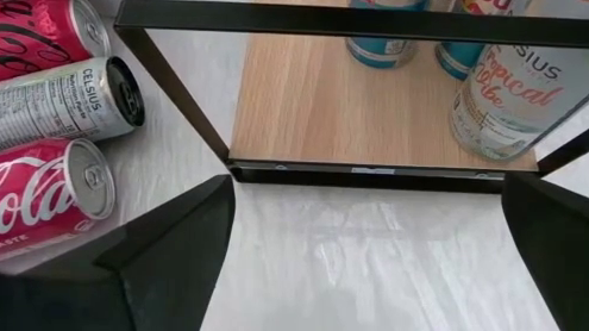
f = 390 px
Query: Picture a shutter sliding up over the image from the bottom. Which gets covered first: the silver can @ 76,100 or the red Coca-Cola can @ 33,191? Return JSON.
Result: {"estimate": "the red Coca-Cola can"}
Query: If x were measured leftward from the right edge, which of the red Coca-Cola can @ 33,191 and the image centre would have the higher x, the centre or the object? Return JSON.
Result: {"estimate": "the object"}
